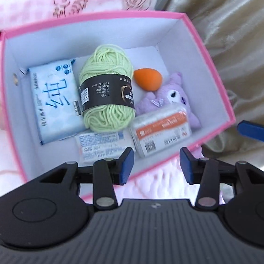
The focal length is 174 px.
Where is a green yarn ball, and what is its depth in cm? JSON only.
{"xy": [106, 90], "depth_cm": 21.1}
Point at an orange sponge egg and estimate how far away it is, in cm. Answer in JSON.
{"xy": [147, 78], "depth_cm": 29.5}
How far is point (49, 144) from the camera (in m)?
0.222
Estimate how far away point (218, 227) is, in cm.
4.7
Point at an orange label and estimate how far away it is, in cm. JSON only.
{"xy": [161, 128], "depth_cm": 25.5}
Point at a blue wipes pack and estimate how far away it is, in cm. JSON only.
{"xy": [54, 100], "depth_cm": 22.6}
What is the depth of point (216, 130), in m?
0.245
